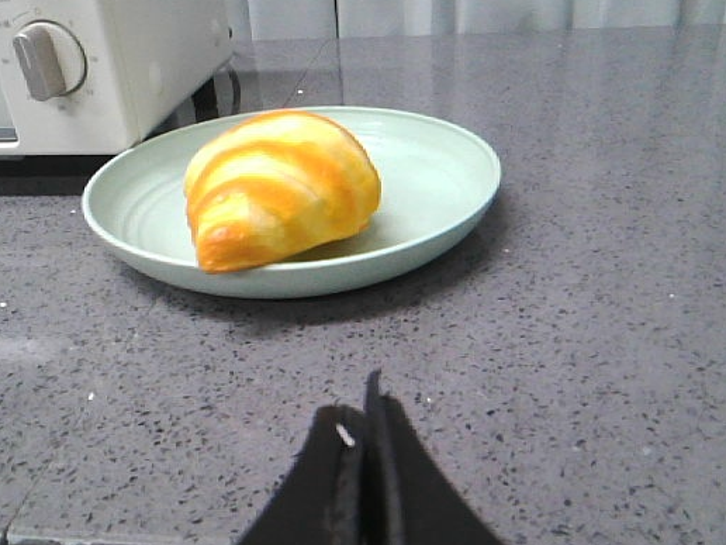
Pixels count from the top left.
Could you estimate how far the spot at (208, 520) is from the camera? Use mm. 189 millimetres
Could you estimate how far the spot at (673, 172) is from the camera? Use mm. 378 millimetres
Could you estimate how far the spot at (446, 287) is from the camera? Use mm. 286 millimetres
Could you estimate how far the spot at (351, 520) is from the camera? Use mm. 84 millimetres
Could you estimate how far the spot at (690, 540) is from the camera? Use mm. 178 millimetres
Could you estimate how far the spot at (156, 431) is from the camera? Use mm. 220 millimetres
Give me the direct distance from the spot at (311, 492) to the spot at (351, 520). Use mm. 6 millimetres
